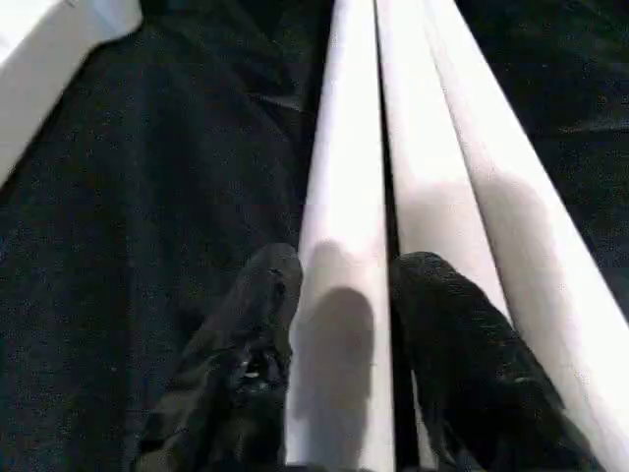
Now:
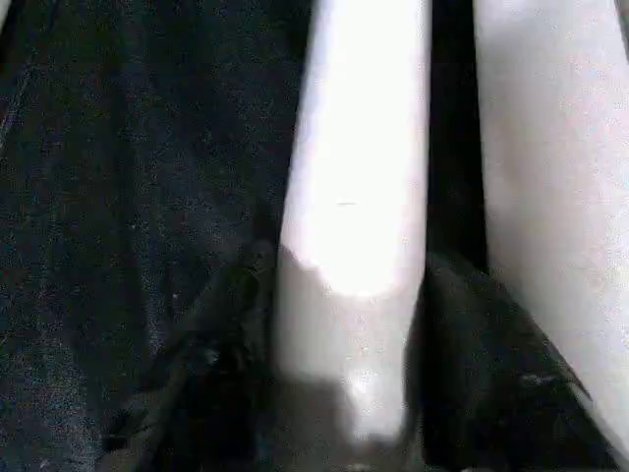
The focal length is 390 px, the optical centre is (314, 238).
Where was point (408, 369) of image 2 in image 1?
out of view
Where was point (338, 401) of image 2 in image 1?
out of view
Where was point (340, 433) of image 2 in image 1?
out of view
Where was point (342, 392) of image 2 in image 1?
out of view
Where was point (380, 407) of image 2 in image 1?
out of view
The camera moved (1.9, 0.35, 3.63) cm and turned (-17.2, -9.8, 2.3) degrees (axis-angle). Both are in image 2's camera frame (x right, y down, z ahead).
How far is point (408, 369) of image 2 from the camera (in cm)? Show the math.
Same point in image 1: out of view, so can't triangulate
Depth: about 9.0 cm
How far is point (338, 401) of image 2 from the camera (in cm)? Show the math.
Same point in image 1: out of view, so can't triangulate
Depth: about 8.6 cm
